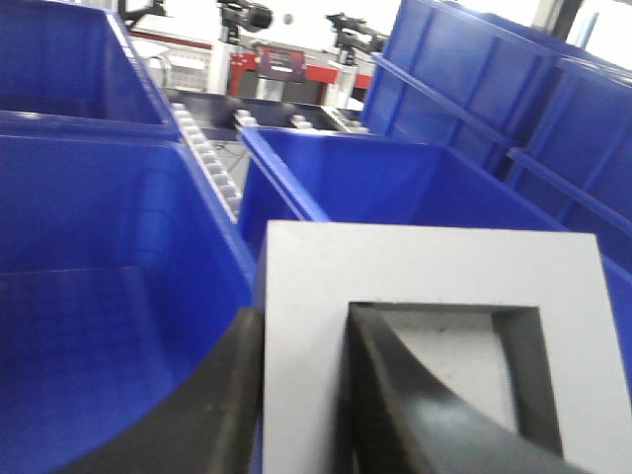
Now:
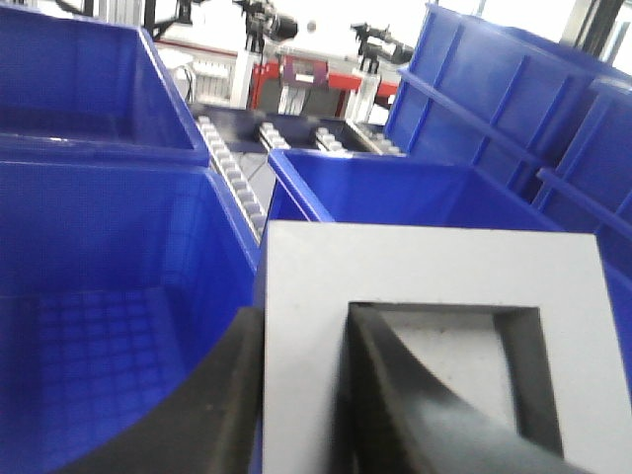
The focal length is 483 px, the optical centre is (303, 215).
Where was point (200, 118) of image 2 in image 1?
[175, 105]
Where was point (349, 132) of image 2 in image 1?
[325, 119]
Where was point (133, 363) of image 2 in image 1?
[108, 339]
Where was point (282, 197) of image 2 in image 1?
[258, 176]
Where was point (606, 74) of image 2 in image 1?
[574, 55]
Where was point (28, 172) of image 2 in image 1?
out of view
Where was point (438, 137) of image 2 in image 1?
[413, 122]
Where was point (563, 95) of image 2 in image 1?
[532, 75]
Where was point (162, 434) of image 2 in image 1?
on the gripper
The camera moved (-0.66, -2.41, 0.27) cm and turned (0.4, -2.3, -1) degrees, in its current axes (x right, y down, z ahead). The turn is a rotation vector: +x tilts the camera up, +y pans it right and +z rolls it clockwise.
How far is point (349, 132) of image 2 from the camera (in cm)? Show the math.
In image 1: (325, 119)
Lens distortion: small
Without the rotation = (325, 119) rotated by (-0.4, 2.3, 1) degrees = (346, 123)
Parallax in y = 123 - 132 = -9 px, too small to triangulate
Estimated depth ≈ 119.9 cm
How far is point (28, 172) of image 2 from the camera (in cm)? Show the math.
In image 1: out of view, so can't triangulate
Estimated depth ≈ 43.6 cm
